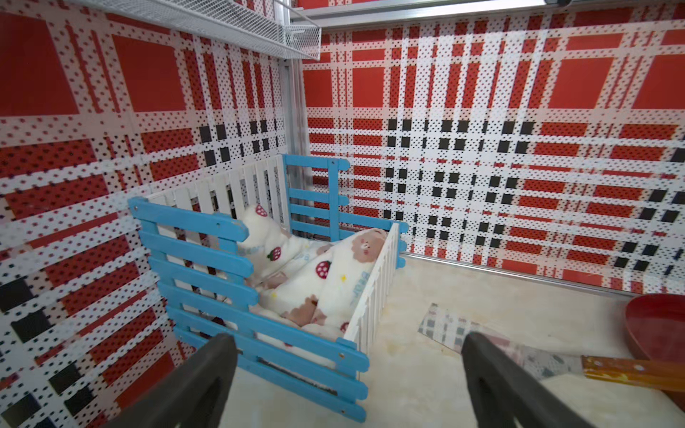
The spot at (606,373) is 0 mm above the tabletop.
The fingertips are 217 mm off the tabletop.
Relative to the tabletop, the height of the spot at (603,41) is 386 mm.
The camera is 300 mm above the tabletop.
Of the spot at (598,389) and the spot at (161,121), the spot at (161,121) is higher.
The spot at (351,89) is 326 mm above the tabletop.
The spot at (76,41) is 349 mm above the tabletop.
